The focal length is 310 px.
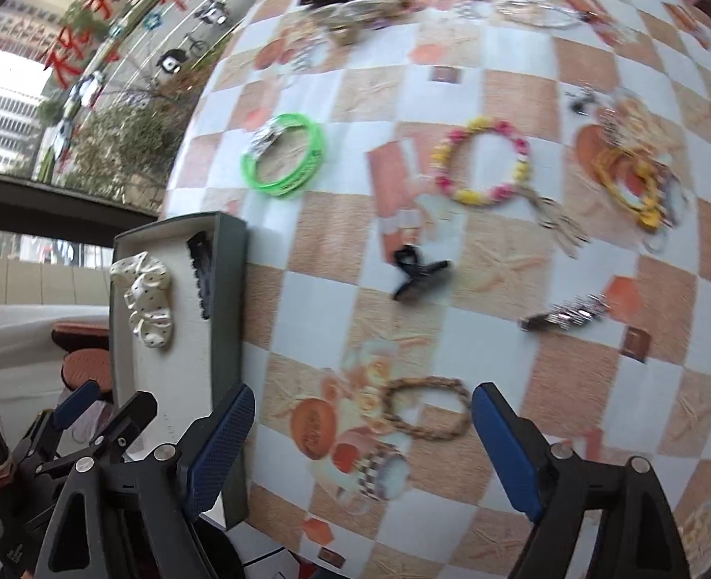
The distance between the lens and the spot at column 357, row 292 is 220 mm.
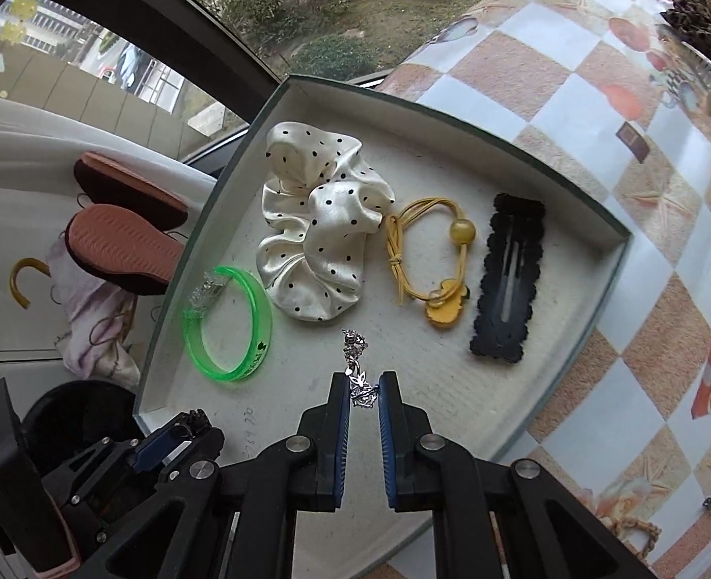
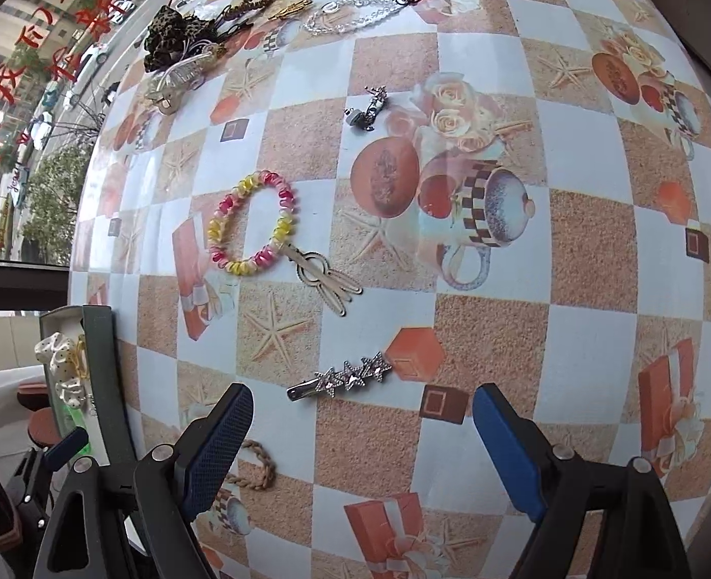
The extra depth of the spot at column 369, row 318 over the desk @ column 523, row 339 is 26 mm.
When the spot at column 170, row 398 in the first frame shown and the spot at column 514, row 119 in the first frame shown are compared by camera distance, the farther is the spot at column 170, row 398 in the first frame shown.
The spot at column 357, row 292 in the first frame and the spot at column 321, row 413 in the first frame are 95 mm apart.
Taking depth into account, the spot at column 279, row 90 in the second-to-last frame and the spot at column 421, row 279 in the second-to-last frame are 145 mm apart.
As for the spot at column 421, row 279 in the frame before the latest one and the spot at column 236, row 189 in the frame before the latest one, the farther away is the spot at column 236, row 189 in the frame before the latest one.
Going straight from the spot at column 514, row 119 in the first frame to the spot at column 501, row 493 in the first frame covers 268 mm.
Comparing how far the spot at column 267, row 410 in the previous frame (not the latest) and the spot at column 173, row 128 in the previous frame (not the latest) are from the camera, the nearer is the spot at column 267, row 410 in the previous frame (not the latest).
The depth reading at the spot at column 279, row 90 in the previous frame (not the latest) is 164 mm.
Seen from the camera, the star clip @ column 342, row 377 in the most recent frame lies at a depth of 174 mm.
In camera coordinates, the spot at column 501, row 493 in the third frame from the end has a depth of 166 mm.
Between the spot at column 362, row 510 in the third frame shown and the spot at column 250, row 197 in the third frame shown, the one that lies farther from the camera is the spot at column 250, row 197 in the third frame shown.
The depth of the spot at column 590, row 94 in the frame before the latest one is 130 mm.
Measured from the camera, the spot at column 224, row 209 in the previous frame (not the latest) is 190 mm away.
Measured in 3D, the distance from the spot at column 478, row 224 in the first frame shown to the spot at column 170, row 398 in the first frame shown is 340 mm.
